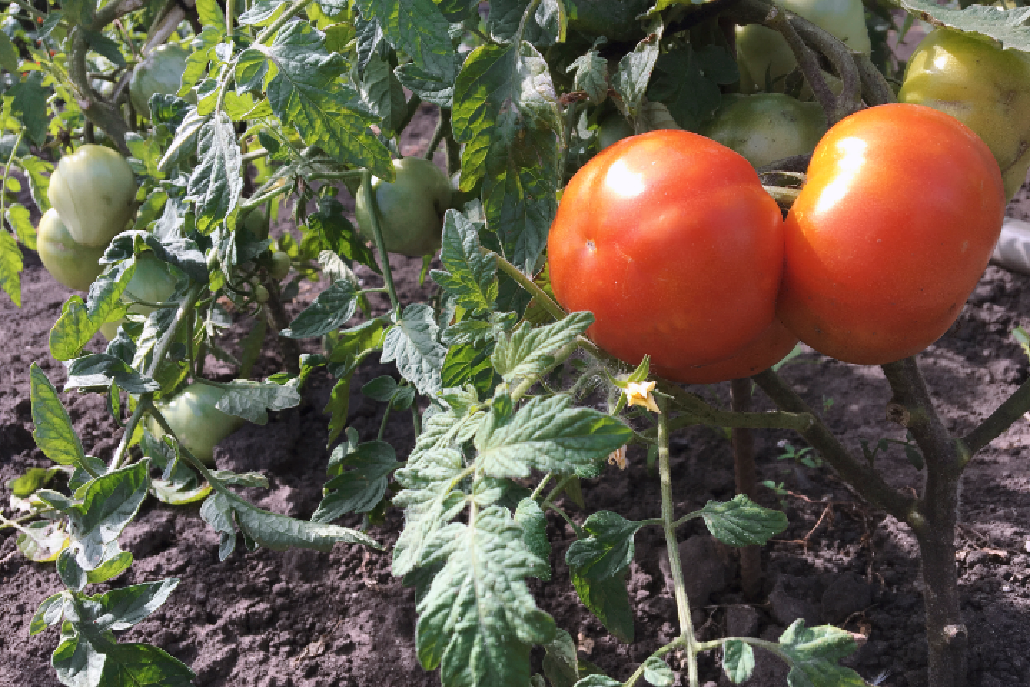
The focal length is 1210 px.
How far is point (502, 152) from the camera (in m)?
0.426
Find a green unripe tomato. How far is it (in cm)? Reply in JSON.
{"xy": [767, 126], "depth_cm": 45.6}
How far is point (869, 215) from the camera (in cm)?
37.4
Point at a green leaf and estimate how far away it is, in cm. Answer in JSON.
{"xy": [272, 527], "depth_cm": 49.5}
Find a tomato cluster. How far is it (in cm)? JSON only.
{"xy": [764, 268], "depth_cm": 38.6}
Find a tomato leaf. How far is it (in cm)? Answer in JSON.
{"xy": [481, 603], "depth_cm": 33.4}
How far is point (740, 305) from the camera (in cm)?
38.4
